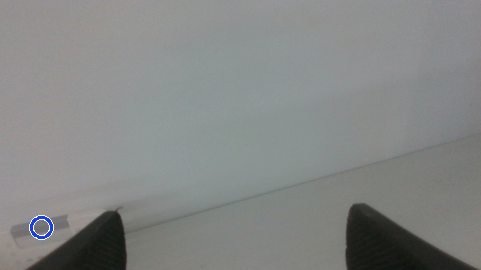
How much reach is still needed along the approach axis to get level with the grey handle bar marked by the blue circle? 309 mm
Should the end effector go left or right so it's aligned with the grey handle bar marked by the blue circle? left
